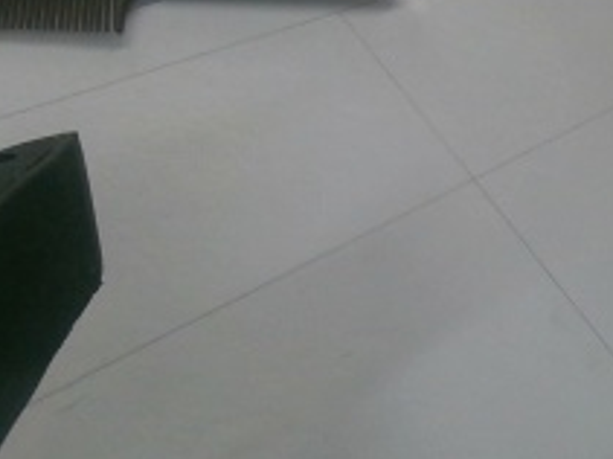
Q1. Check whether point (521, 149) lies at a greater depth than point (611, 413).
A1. yes

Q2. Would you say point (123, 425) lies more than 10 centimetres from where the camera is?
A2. yes

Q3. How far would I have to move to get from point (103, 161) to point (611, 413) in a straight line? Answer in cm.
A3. about 18.1 centimetres

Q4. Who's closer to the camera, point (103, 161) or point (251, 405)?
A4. point (251, 405)

